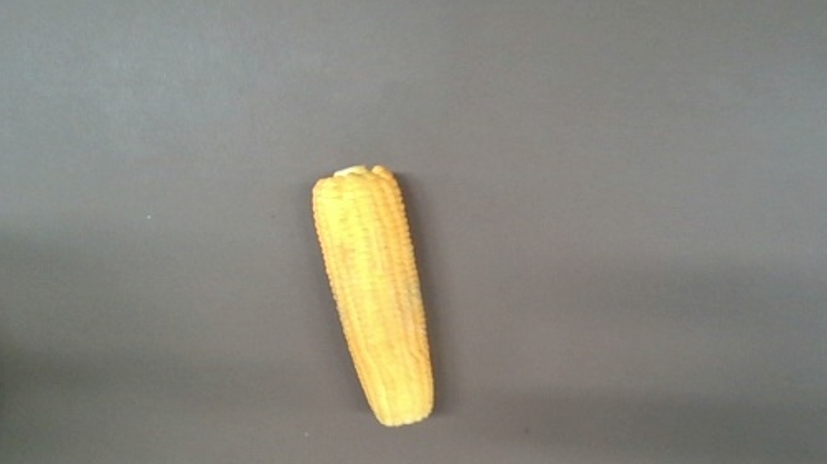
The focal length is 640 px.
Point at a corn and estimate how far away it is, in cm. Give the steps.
Pixel: (358, 204)
Opposite edges: (350, 167), (401, 422)
Span in the image = sqrt((401 - 350)^2 + (422 - 167)^2) = 260 px
True span ≈ 15.3 cm
Depth = focal length * true span / span in the image = 640 * 15.3 / 260 = 37.7 cm
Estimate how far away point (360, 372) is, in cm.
38.6
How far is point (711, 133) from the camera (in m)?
0.37
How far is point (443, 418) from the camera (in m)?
0.43
